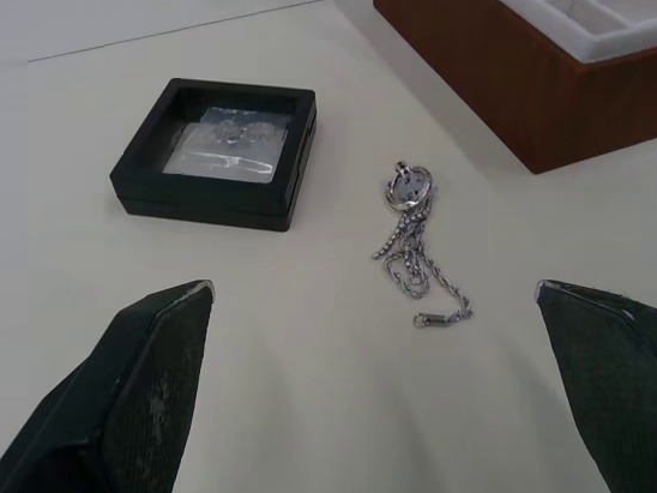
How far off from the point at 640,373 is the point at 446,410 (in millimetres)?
83

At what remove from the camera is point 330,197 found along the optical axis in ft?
0.666

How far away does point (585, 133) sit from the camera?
20.4 cm

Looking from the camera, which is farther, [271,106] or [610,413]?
[271,106]

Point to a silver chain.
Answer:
(413, 242)

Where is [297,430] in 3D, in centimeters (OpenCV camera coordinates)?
(-0.9, 5.4, 13.9)

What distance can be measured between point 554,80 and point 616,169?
0.195 ft

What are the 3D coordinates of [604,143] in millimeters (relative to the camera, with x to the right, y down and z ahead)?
(126, -47, 213)

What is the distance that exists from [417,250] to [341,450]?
80 mm

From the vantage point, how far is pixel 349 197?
203 mm

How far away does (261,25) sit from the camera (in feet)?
0.945

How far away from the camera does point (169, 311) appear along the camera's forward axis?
7.7 cm

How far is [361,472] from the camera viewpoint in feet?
0.437

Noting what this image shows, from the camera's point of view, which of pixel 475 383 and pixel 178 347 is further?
pixel 475 383

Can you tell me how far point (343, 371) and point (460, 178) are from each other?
0.104 meters

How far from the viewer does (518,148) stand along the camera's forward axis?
0.702ft

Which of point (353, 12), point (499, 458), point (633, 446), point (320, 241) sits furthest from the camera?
point (353, 12)

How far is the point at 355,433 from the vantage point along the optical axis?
0.140 meters
